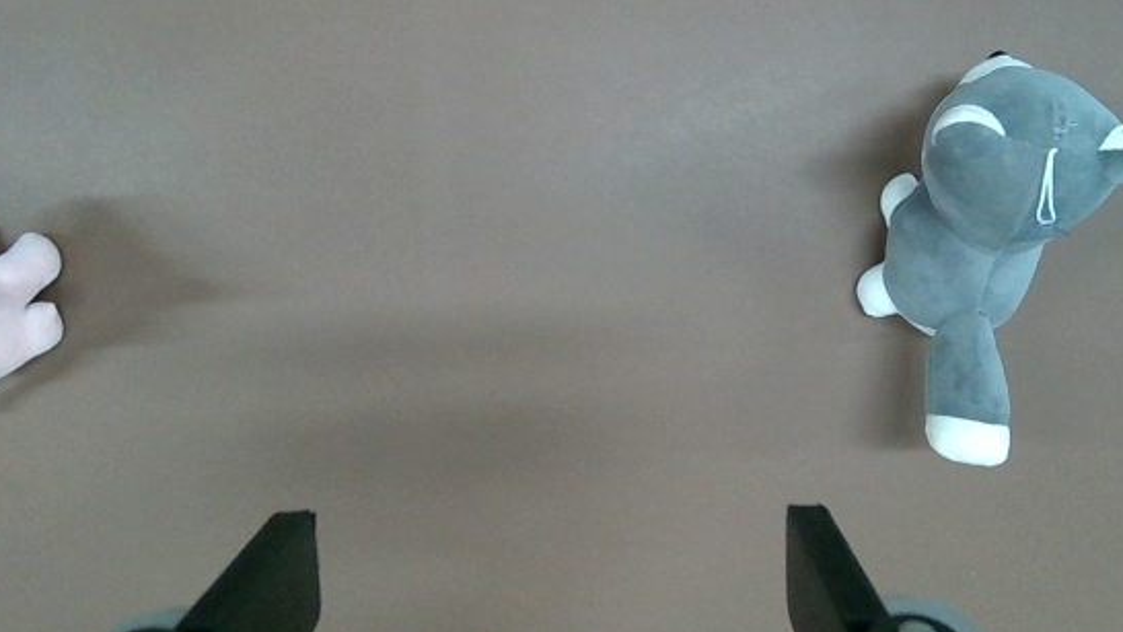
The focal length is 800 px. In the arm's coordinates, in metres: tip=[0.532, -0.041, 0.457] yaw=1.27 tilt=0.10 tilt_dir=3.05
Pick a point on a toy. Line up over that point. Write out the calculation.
Toy: pixel (1023, 155)
Spot straight below the gripper: (599, 294)
Gap right in the image: about 0.257 m
Gap up in the image: about 0.093 m
Image right, in the arm's axes = (cos(yaw), sin(yaw)) = (cos(1.27), sin(1.27)) = (0.296, 0.955)
Image up, in the arm's axes = (-sin(yaw), cos(yaw)) = (-0.955, 0.296)
Move = gap right * image right + gap up * image up = 0.257 * (0.296, 0.955) + 0.093 * (-0.955, 0.296) = (-0.013, 0.273) m
New position = tip + move = (0.532, -0.041) + (-0.013, 0.273) = (0.519, 0.232) m
Length of the move = sqrt((-0.013)^2 + 0.273^2) = 0.273 m
Lined up to begin with (within 0.02 m)? 0.273 >= 0.02, so no
